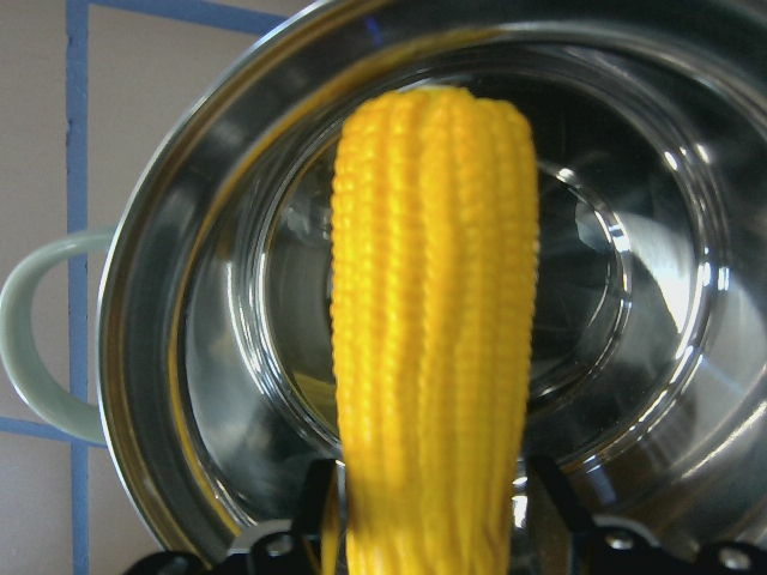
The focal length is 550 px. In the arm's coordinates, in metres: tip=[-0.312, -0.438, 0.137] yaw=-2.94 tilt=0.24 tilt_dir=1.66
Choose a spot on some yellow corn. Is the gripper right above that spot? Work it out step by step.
Yellow corn: at (435, 200)
Spot straight below the gripper: (429, 488)
Offset right in the picture ≈ 0.000 m
Offset up in the picture ≈ 0.085 m
Picture right, in the arm's axes = (cos(yaw), sin(yaw)) = (cos(-2.94), sin(-2.94)) = (-0.980, -0.200)
Picture up, in the arm's axes = (-sin(yaw), cos(yaw)) = (0.200, -0.980)
Move = offset right × picture right + offset up × picture up = 0.000 × (-0.980, -0.200) + 0.085 × (0.200, -0.980) = (0.017, -0.083) m
Goal = tip + move = (-0.312, -0.438) + (0.017, -0.083) = (-0.295, -0.521) m
Distance to move = √(0.017² + (-0.083)²) = 0.085 m
Lined up (within 0.02 m)? 0.085 ≥ 0.02, so no
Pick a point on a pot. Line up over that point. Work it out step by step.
Pot: at (642, 96)
Spot straight below the gripper: (429, 488)
Offset right in the picture ≈ 0.077 m
Offset up in the picture ≈ 0.107 m
Picture right, in the arm's axes = (cos(yaw), sin(yaw)) = (cos(-2.94), sin(-2.94)) = (-0.980, -0.200)
Picture up, in the arm's axes = (-sin(yaw), cos(yaw)) = (0.200, -0.980)
Move = offset right × picture right + offset up × picture up = 0.077 × (-0.980, -0.200) + 0.107 × (0.200, -0.980) = (-0.054, -0.120) m
Goal = tip + move = (-0.312, -0.438) + (-0.054, -0.120) = (-0.366, -0.558) m
Distance to move = √((-0.054)² + (-0.120)²) = 0.132 m
Lined up before the move (within 0.02 m)? 0.132 ≥ 0.02, so no
